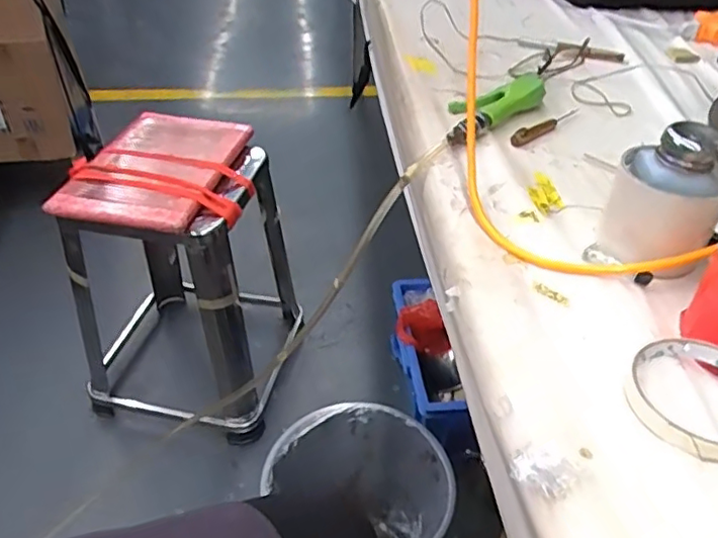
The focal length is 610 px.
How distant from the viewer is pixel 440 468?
908 millimetres

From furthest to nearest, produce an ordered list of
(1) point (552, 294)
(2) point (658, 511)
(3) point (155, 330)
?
(3) point (155, 330) > (1) point (552, 294) > (2) point (658, 511)

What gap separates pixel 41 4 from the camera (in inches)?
73.49

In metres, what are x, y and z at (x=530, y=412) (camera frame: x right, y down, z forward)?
(0.101, 0.084, 0.360)

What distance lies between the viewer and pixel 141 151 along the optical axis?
116.1 centimetres

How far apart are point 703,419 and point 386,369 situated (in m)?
1.045

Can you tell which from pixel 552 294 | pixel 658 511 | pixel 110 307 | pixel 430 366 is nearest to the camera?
pixel 658 511

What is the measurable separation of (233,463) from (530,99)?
95.2 centimetres

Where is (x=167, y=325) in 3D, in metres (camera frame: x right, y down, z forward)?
(-0.483, 0.141, 1.540)

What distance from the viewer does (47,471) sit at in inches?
52.30

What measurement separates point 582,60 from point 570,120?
0.640 ft

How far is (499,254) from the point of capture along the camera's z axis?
48.3 cm

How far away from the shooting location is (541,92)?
0.686 meters

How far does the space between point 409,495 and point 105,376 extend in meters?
0.762

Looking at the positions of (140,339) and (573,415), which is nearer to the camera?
(573,415)

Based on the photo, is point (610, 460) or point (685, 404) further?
point (685, 404)

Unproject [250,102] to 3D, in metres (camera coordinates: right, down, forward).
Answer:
(-0.483, -0.739, 2.721)

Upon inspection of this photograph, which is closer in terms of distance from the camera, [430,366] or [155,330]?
[430,366]

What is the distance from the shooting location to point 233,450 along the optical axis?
1267mm

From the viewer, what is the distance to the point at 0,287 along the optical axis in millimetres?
1300

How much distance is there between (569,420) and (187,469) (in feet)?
3.658

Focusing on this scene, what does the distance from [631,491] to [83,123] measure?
2.202m

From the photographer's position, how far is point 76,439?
1.346 m
